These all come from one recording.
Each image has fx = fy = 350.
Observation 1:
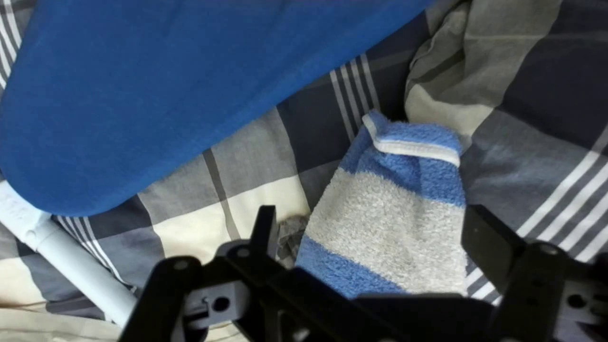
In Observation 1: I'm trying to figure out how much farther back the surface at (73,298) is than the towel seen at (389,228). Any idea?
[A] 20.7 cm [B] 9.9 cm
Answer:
[B] 9.9 cm
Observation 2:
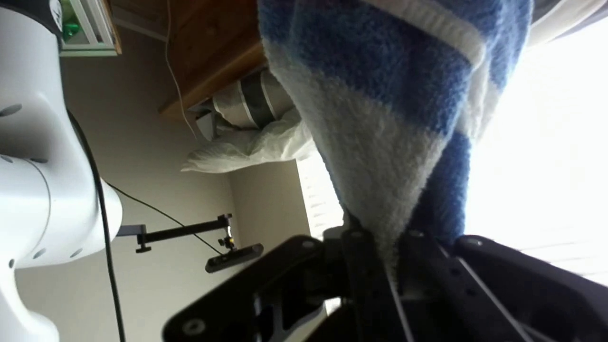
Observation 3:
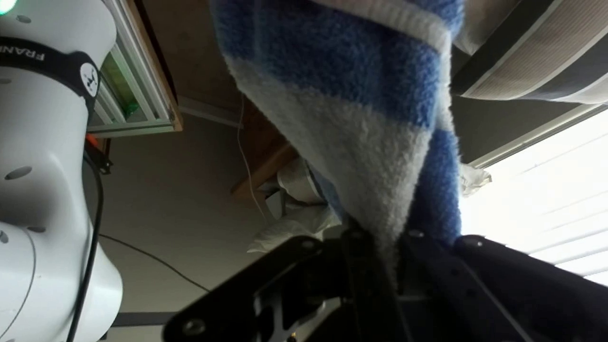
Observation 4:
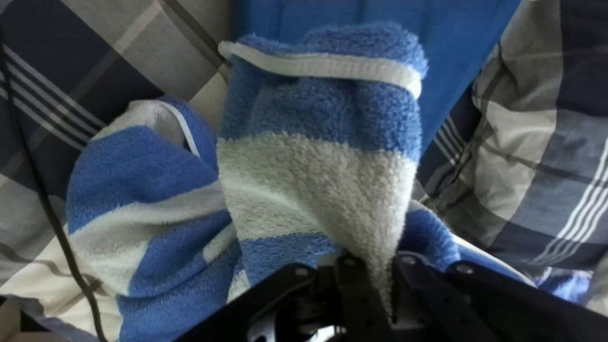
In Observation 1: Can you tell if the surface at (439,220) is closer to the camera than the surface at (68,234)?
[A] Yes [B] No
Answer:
[A] Yes
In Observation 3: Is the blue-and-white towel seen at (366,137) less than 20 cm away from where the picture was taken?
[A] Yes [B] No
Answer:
[A] Yes
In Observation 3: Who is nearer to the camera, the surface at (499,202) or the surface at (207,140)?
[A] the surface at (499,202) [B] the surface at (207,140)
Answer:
[A] the surface at (499,202)
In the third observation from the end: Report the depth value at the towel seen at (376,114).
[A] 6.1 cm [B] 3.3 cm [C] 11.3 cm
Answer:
[C] 11.3 cm
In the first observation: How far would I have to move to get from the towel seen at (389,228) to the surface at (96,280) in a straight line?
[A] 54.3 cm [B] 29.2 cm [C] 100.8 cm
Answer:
[B] 29.2 cm
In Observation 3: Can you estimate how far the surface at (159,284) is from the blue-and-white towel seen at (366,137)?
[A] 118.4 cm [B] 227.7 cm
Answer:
[A] 118.4 cm
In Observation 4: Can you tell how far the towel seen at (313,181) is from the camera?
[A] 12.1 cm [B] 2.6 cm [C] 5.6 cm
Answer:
[A] 12.1 cm
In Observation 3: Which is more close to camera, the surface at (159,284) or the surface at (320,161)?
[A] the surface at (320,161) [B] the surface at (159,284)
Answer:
[A] the surface at (320,161)
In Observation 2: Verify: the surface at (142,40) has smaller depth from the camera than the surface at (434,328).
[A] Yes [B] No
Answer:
[B] No
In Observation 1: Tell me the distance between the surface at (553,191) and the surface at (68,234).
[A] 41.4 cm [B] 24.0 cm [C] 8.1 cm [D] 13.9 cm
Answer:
[A] 41.4 cm
